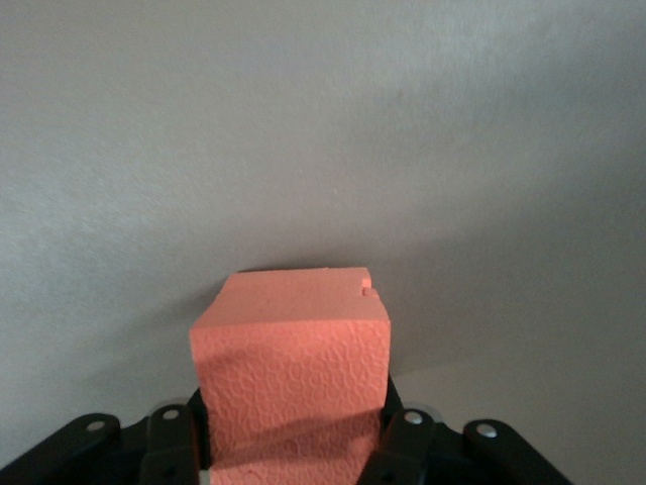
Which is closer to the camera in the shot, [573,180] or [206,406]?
[206,406]

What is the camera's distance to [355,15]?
0.150 meters

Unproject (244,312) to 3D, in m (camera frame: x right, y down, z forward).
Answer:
(-0.026, 0.021, 0.125)

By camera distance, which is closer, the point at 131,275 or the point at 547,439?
the point at 131,275

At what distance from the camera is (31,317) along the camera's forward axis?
0.174 m

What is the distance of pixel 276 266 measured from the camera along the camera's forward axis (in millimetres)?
171

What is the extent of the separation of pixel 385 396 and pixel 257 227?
0.085 metres

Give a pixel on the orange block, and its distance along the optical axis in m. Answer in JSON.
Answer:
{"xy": [291, 369], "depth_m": 0.120}

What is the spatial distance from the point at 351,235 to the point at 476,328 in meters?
0.072

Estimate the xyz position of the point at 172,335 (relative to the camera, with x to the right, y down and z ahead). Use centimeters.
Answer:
(-7.0, 4.0, 17.7)

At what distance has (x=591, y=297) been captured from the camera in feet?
0.578

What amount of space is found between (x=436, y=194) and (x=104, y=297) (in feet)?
0.499

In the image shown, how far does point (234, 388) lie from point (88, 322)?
0.096m

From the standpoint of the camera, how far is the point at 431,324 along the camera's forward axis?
17.7 cm

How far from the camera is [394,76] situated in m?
0.155

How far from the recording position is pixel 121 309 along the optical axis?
174mm

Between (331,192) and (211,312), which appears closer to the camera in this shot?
(211,312)

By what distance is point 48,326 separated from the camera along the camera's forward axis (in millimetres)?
175
